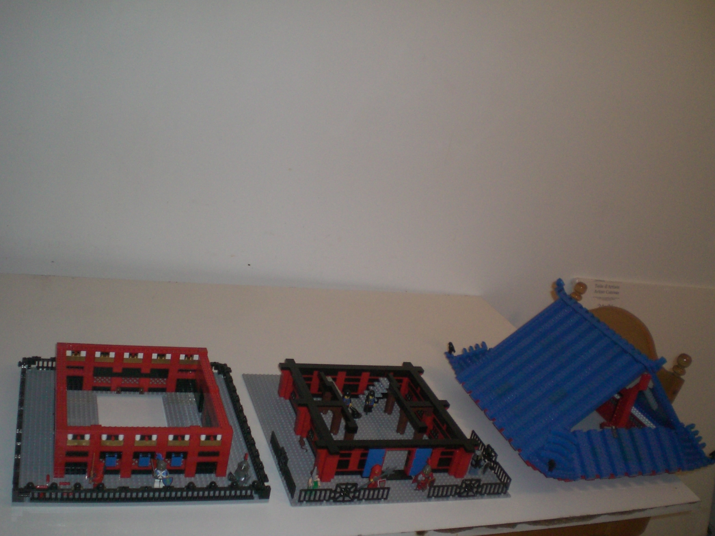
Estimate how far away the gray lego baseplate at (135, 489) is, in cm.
124.7
